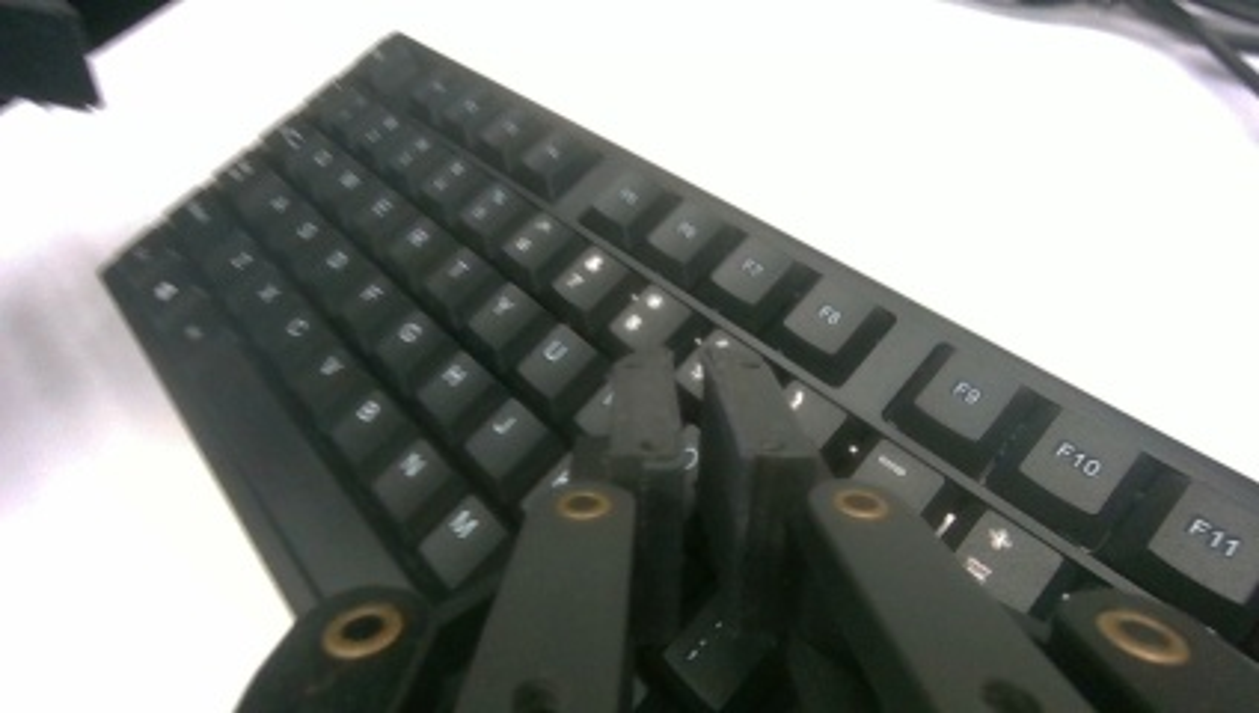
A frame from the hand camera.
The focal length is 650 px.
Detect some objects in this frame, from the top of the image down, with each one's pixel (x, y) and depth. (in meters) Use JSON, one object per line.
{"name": "black keyboard", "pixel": [390, 325], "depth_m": 0.156}
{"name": "black plastic part", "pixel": [645, 441], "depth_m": 0.087}
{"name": "black plastic part", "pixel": [758, 467], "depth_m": 0.086}
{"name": "black plastic part", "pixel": [924, 637], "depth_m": 0.061}
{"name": "black plastic part", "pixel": [553, 637], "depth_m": 0.059}
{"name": "black plastic part", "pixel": [360, 649], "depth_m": 0.065}
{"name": "black plastic part", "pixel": [1126, 652], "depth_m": 0.062}
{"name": "black plastic part", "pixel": [714, 666], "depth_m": 0.100}

